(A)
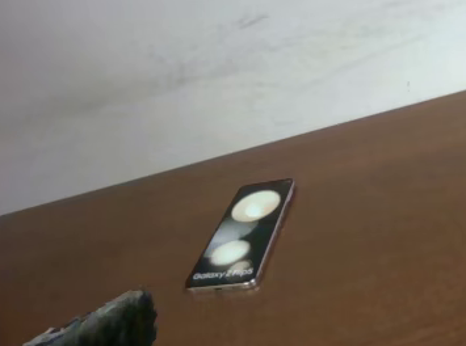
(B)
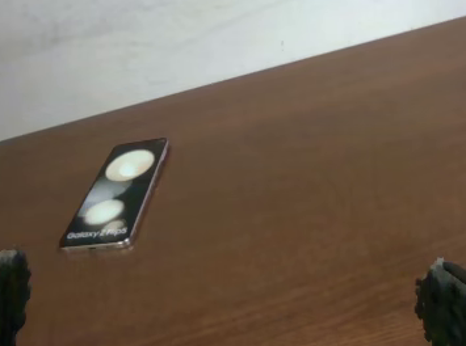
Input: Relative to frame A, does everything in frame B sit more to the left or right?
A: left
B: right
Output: A
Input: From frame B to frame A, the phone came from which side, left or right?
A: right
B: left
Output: B
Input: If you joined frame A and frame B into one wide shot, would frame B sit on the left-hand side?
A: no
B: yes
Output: A
